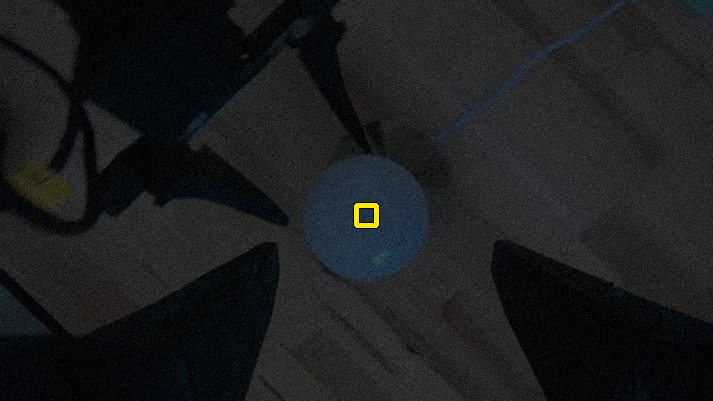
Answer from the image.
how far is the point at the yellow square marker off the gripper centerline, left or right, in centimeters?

left by 0.6cm

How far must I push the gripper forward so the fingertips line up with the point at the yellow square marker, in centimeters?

5.9cm

